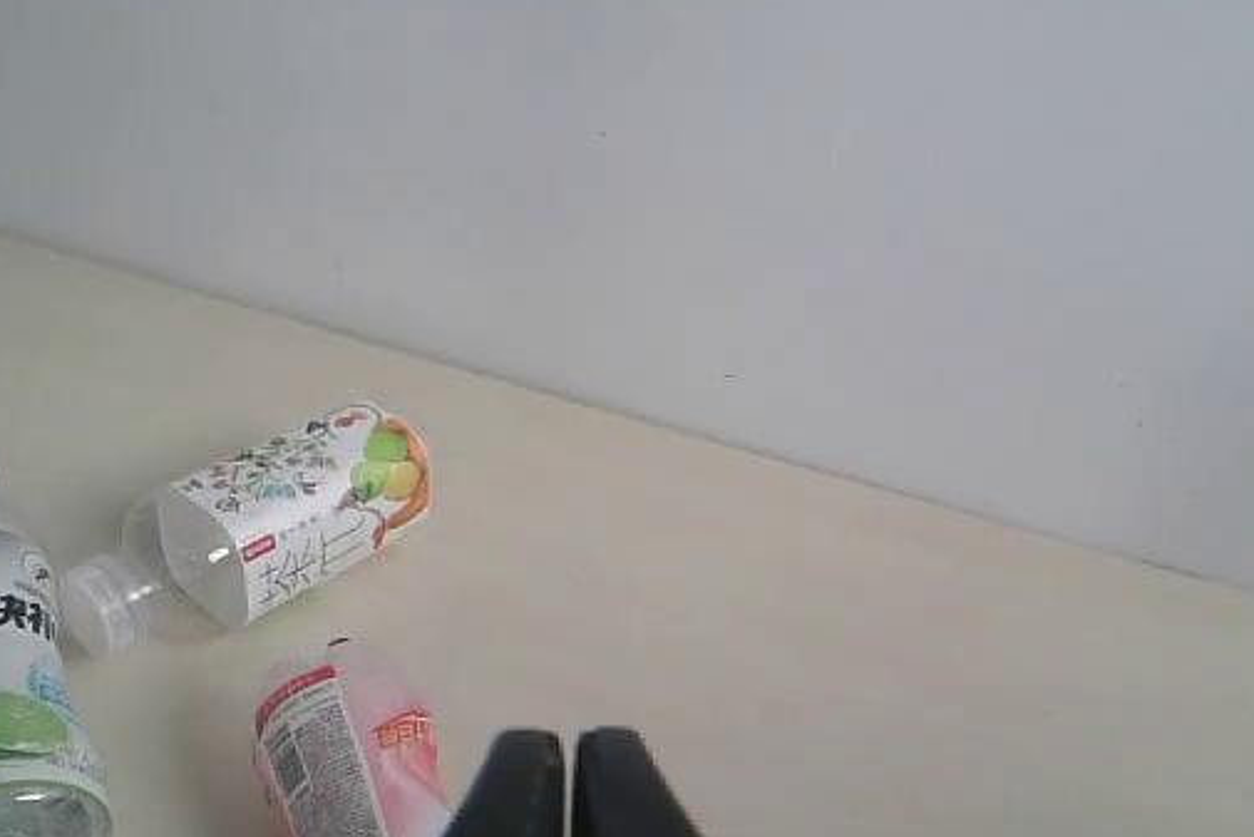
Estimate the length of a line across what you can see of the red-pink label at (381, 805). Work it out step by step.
Physical size: about 5.3 cm
Edges: (289, 830), (440, 790)
Apparent size = sqrt((440 - 289)^2 + (830 - 790)^2) = 156 px
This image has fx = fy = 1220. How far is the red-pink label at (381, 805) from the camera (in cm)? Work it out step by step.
Distance from the camera = focal length * physical size / apparent size = 1220 * 5.3 / 156 = 41.4 cm
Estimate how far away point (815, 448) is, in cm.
69.6
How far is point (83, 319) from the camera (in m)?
0.73
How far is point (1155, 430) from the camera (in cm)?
62.2
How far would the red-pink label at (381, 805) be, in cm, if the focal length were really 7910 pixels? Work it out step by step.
Distance from the camera = focal length * physical size / apparent size = 7910 * 5.3 / 156 = 268.7 cm
